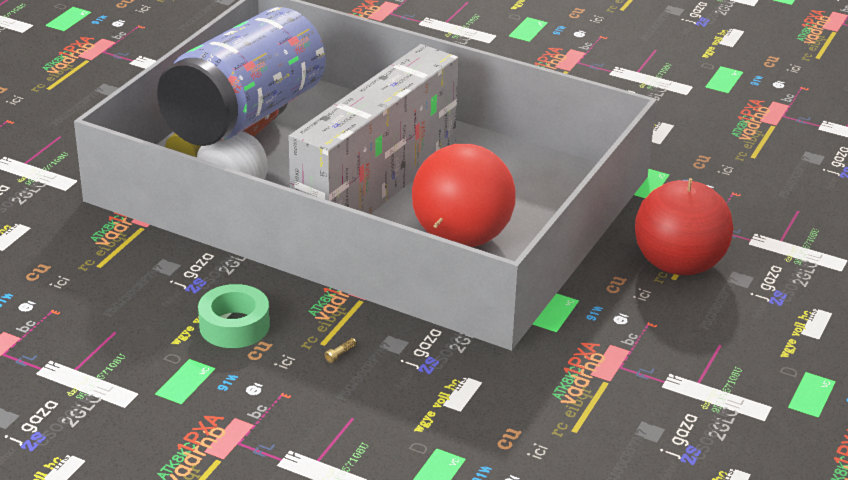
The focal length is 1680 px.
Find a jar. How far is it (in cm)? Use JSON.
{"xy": [241, 76], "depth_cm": 126.8}
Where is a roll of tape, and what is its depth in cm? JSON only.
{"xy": [233, 328], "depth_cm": 118.3}
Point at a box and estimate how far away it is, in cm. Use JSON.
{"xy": [378, 132], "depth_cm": 129.3}
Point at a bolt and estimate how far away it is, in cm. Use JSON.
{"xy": [339, 350], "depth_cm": 118.3}
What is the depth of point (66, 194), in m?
1.346
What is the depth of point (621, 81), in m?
1.514
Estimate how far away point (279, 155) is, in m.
1.395
